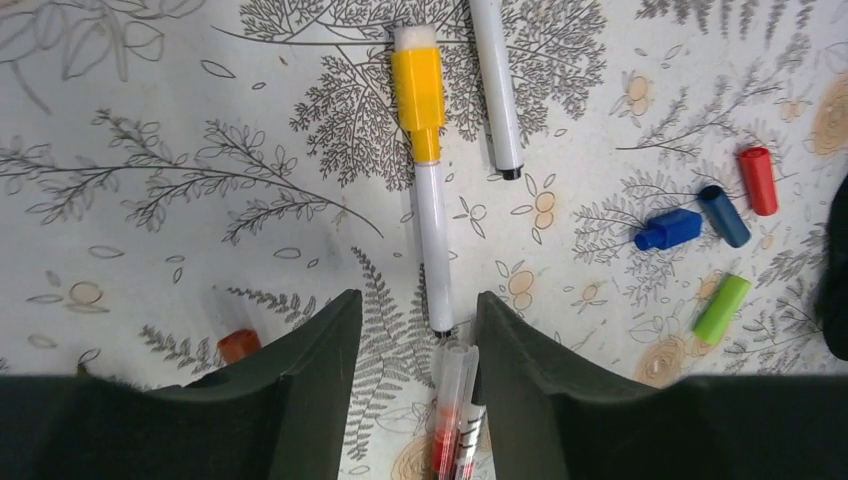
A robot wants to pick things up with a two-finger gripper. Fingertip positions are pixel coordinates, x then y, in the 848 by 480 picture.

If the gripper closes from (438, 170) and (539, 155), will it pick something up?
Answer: No

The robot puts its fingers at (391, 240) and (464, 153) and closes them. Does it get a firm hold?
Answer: No

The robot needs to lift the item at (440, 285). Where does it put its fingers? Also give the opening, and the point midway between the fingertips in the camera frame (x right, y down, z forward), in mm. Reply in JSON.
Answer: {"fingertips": [[386, 209], [466, 192]], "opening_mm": 32, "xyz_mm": [1, -15, 155]}

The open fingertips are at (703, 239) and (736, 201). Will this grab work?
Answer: Yes

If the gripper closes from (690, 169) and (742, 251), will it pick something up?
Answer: Yes

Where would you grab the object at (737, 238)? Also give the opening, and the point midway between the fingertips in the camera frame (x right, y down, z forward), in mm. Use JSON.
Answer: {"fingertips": [[690, 160], [740, 261]], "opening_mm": 87, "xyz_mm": [152, -14, 221]}

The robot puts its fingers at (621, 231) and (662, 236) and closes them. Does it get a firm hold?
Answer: No

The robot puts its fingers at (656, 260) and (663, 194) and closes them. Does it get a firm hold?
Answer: Yes

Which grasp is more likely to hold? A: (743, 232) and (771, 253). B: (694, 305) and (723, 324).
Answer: B

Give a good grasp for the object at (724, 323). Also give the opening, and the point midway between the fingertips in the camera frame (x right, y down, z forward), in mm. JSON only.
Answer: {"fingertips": [[695, 289], [734, 320]], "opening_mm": 53, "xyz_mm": [169, 36, 248]}

